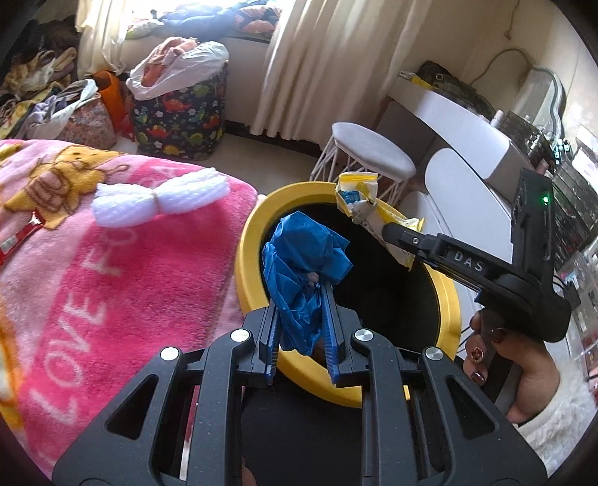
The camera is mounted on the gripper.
[request] Is the separation between the crumpled blue bag at (303, 269) and the camera under 50 mm? (yes/no)
[reply] No.
[request] Where in the image do you see the yellow bin, and how far from the camera (in mm)?
[reply] (254, 239), 202 mm
